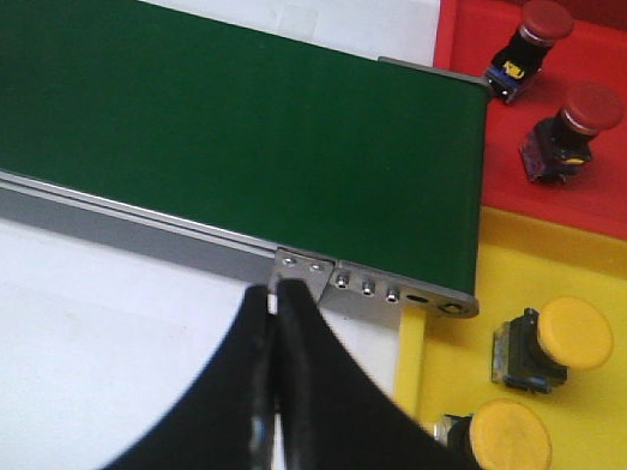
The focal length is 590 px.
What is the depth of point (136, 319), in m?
0.366
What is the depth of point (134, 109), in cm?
36.0
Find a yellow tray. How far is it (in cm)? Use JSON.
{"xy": [601, 416], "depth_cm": 35.8}
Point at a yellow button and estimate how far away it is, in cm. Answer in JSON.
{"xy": [574, 332], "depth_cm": 30.5}
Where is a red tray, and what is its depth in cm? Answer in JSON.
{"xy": [612, 47], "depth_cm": 52.1}
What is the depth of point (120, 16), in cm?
39.6
